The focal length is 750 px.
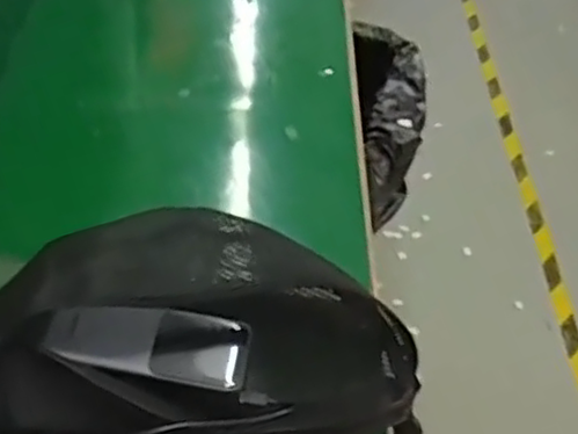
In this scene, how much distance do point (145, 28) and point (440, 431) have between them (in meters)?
0.831

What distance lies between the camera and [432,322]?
5.043 ft

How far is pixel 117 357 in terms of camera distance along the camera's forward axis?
0.438m

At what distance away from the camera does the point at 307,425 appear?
452 mm

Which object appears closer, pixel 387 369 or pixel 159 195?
pixel 387 369

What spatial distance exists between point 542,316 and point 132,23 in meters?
0.964

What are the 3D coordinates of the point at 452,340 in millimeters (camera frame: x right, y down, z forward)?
(301, 236, 1505)

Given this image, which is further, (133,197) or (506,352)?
(506,352)

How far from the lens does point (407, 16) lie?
2.357m

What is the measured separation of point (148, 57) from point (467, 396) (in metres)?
0.811

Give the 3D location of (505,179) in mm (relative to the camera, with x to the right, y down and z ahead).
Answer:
(471, -81, 1828)

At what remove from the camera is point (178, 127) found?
4.154ft

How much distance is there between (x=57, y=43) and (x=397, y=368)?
858 mm

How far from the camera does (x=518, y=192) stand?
1.806 metres

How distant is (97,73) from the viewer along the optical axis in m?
1.202

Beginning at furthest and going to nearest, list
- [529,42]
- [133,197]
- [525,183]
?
[529,42], [525,183], [133,197]

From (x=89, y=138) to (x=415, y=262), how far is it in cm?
75.4

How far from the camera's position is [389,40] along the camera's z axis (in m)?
1.195

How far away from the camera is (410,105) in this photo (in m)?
1.083

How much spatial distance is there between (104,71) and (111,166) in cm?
15.4

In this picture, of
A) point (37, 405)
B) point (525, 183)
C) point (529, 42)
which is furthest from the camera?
point (529, 42)

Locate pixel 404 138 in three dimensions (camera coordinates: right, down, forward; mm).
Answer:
(144, -100, 1033)

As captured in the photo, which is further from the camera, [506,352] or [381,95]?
[506,352]
